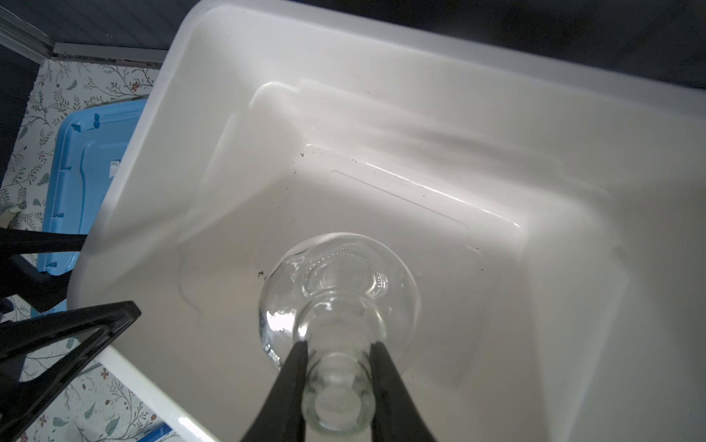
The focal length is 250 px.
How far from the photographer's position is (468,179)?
0.723ft

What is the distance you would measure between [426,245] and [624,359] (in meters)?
0.160

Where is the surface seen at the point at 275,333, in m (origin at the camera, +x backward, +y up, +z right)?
(-0.107, -0.048, -0.028)

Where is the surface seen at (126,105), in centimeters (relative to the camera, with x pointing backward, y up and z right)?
(-38.8, 16.1, -33.5)

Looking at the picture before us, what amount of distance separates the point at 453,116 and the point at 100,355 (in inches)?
10.19

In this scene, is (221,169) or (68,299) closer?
(68,299)

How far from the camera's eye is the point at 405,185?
0.285 m

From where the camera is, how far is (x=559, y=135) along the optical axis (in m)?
0.133

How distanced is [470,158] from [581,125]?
0.070 metres

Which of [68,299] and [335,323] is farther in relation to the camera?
[68,299]

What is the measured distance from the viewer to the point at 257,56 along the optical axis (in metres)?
0.195

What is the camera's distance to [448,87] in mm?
138

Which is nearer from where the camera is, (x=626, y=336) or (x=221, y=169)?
(x=626, y=336)

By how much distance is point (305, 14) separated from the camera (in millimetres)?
146

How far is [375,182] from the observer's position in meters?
0.294

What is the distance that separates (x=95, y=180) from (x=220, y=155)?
33.7 cm

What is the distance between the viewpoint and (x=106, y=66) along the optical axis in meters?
0.437
